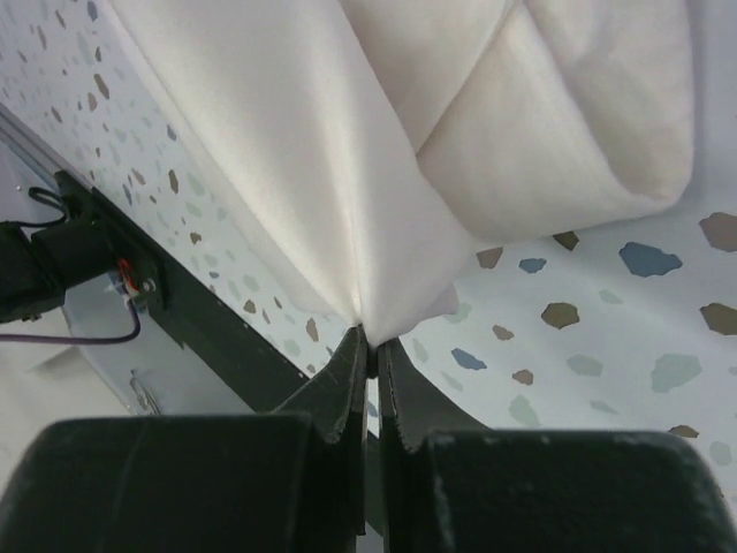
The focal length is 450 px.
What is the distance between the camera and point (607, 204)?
5.48 inches

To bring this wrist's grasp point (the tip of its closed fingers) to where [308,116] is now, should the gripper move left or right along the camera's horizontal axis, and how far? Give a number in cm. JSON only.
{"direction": "left", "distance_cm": 1.9}

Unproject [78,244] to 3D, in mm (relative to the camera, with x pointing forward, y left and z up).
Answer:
(440, 293, 38)

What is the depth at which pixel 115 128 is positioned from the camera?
0.374m

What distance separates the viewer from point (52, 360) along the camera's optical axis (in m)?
2.486

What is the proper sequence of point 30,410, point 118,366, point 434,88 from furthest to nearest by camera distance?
point 30,410 → point 118,366 → point 434,88

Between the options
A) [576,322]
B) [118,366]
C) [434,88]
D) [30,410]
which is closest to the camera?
[434,88]

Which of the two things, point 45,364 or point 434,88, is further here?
point 45,364

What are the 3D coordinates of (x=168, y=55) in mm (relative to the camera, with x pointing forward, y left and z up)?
(133, 62, 68)

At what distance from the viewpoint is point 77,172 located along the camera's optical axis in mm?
482

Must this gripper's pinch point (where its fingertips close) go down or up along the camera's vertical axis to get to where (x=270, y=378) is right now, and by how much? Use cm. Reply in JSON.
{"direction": "down", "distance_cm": 6.4}

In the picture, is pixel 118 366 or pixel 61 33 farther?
pixel 118 366

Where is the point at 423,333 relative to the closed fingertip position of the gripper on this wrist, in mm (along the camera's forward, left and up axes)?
(96, -26, -9)

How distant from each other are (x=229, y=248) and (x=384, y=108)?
0.779 ft

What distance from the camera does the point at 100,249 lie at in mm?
456

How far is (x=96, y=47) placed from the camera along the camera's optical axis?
333 mm

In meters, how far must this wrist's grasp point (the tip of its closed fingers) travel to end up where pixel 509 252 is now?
0.076

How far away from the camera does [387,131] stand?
0.133m

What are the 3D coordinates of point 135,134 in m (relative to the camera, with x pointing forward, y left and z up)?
(0.355, 0.192, 0.118)

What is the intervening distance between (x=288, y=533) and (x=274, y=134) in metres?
0.122

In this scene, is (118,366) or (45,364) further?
(45,364)

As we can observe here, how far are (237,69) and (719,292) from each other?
0.166 metres

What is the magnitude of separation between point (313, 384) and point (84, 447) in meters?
0.064

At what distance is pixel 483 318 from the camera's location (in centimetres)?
21.4

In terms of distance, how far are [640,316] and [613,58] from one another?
0.090 metres

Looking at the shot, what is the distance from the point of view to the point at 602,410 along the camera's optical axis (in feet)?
0.637

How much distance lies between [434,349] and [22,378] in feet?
9.686
